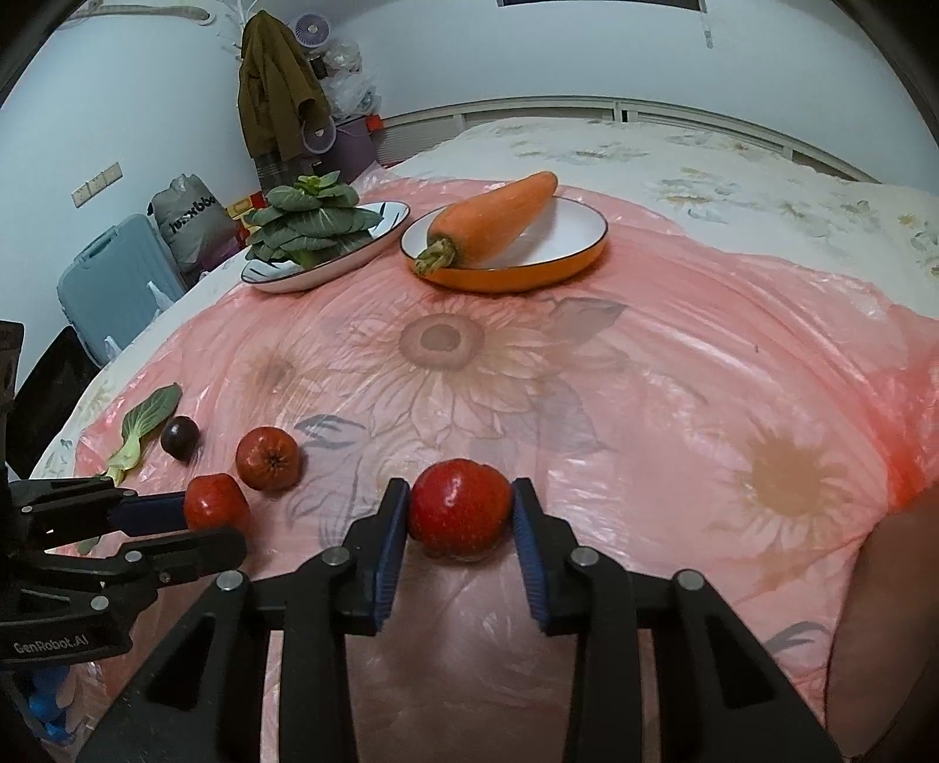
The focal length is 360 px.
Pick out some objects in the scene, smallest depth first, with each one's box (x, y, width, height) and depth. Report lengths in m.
dark purple fruit: [160, 416, 40, 46]; 0.166 m
orange carrot: [414, 171, 144, 105]; 0.222 m
green leafy vegetable: [266, 186, 56, 25]; 0.251 m
orange white plate: [400, 197, 208, 96]; 0.257 m
green leafy vegetable: [244, 207, 42, 20]; 0.260 m
green leafy vegetable: [281, 235, 56, 17]; 0.265 m
green leafy vegetable: [262, 224, 40, 26]; 0.266 m
green leafy vegetable: [295, 171, 45, 25]; 0.268 m
white oval plate: [241, 201, 169, 92]; 0.275 m
green leafy vegetable: [319, 185, 41, 22]; 0.284 m
green leafy vegetable: [291, 249, 42, 21]; 0.305 m
gray plastic bag: [150, 175, 87, 106]; 0.969 m
purple fan: [302, 117, 34, 37]; 1.355 m
purple trash bin: [317, 117, 60, 66]; 1.563 m

